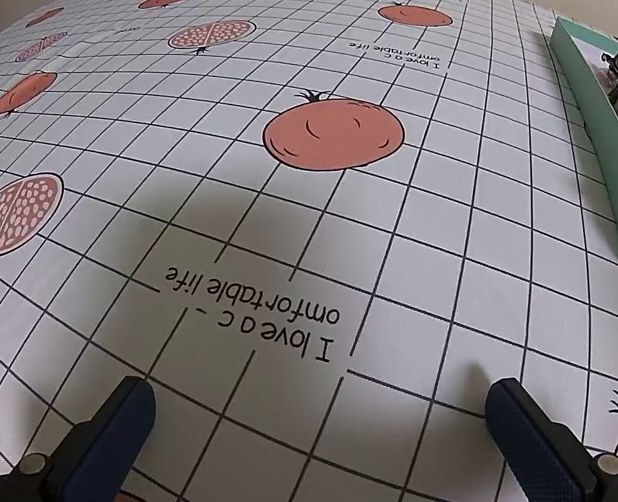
Question: What distance is point (581, 99) from the camera at? A rough figure will do. Tell me briefly.
Answer: Depth: 207 millimetres.

Question: Point to the grid tablecloth. Answer "missing" if you can't see it.
Answer: (320, 188)

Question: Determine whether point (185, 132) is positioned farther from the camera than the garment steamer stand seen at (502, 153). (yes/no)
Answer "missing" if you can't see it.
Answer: missing

Question: What depth would a depth sensor at the camera report for point (18, 381)? A rough figure will do. Answer in a sentence.
Answer: It's about 108 millimetres away.

